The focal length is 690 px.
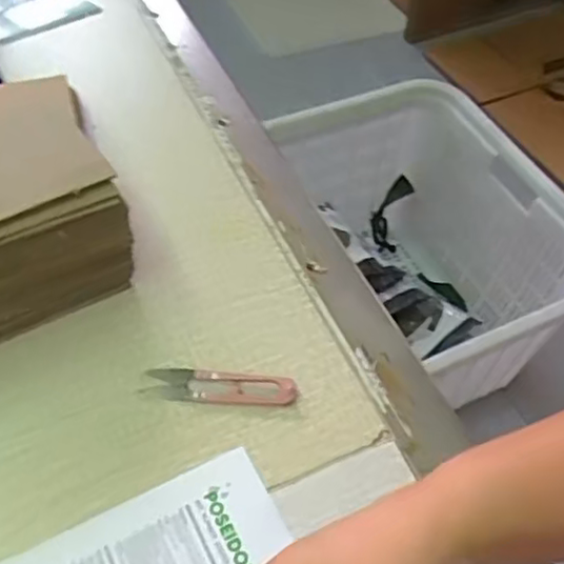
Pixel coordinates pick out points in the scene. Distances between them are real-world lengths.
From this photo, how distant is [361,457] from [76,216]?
0.794 feet

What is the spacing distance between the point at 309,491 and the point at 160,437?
0.102 meters

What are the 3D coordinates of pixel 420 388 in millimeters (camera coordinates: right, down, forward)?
(96, 74, 483)

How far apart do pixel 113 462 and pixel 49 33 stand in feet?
1.536

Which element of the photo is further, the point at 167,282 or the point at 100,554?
the point at 167,282

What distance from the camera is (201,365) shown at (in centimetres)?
48.0

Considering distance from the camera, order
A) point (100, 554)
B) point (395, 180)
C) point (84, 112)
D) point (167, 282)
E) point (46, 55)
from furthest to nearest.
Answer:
point (395, 180)
point (46, 55)
point (84, 112)
point (167, 282)
point (100, 554)

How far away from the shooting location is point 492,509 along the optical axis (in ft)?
0.973

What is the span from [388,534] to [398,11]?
234.5cm

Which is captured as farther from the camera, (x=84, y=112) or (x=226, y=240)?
(x=84, y=112)

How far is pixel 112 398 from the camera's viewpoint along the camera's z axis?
463 millimetres

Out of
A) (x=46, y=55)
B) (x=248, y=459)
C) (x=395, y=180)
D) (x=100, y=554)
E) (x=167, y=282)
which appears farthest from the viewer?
(x=395, y=180)

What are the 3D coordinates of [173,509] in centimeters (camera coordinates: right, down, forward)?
(-6.6, 13.8, 41.9)

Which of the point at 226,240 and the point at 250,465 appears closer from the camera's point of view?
the point at 250,465

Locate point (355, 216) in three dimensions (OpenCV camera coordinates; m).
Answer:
(0.180, -0.162, 1.706)

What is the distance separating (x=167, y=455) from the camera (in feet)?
1.452

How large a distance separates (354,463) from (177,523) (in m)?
0.117

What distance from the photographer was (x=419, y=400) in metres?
0.475

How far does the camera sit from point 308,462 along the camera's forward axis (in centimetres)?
44.6

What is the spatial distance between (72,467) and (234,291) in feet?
0.560

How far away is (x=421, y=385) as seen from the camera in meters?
0.485

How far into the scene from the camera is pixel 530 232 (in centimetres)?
142.2

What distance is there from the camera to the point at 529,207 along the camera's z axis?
140.8 centimetres
